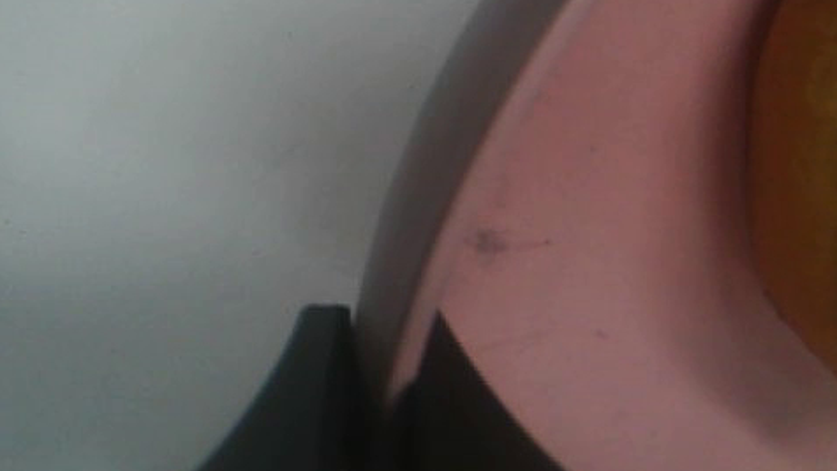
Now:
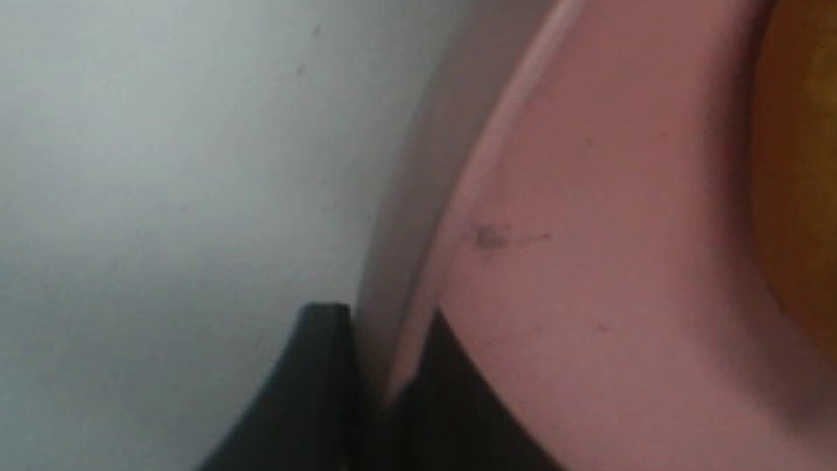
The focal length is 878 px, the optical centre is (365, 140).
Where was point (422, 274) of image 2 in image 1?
moved
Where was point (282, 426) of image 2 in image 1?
on the gripper
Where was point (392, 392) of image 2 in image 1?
on the gripper
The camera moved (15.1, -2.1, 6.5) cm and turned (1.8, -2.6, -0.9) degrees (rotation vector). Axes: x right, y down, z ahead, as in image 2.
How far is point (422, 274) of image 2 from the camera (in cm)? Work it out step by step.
In image 1: it moved, so can't triangulate
Estimated depth ~ 9.0 cm
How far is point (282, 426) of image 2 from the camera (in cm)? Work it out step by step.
In image 1: it moves with the camera, so can't triangulate
Estimated depth ~ 8.5 cm
